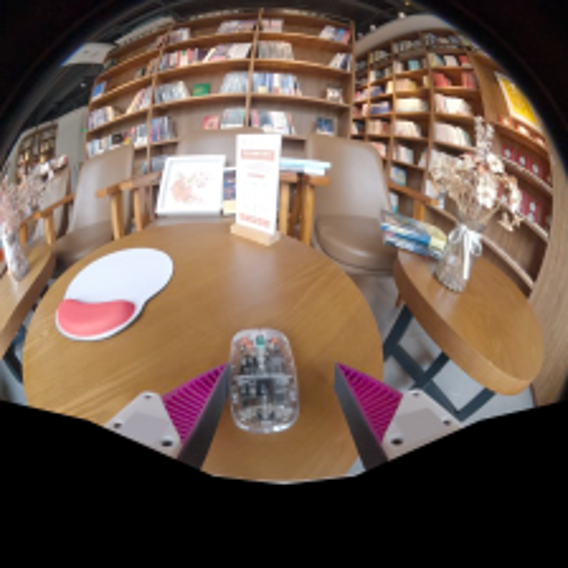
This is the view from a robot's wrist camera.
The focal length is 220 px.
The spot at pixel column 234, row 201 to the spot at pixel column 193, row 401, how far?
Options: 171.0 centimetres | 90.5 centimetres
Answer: 90.5 centimetres
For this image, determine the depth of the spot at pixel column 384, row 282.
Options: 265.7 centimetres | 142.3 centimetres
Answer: 142.3 centimetres
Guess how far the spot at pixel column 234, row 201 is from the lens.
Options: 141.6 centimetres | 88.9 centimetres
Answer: 88.9 centimetres
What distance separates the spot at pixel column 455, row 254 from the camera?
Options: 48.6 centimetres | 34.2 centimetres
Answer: 34.2 centimetres
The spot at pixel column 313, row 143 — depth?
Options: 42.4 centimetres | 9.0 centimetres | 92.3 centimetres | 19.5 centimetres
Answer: 92.3 centimetres
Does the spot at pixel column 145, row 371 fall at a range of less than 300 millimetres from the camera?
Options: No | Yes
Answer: Yes
